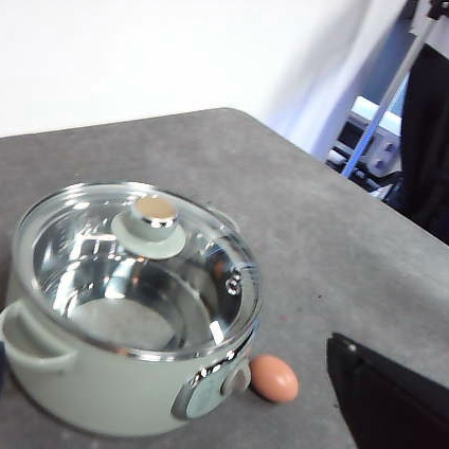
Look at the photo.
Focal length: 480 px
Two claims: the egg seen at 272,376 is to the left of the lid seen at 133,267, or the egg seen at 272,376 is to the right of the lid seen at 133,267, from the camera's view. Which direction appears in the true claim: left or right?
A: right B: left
A
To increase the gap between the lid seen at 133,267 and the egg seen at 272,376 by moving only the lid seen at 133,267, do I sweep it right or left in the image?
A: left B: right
A
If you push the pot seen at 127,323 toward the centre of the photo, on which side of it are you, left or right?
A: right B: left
B
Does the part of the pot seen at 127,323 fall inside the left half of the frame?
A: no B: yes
B
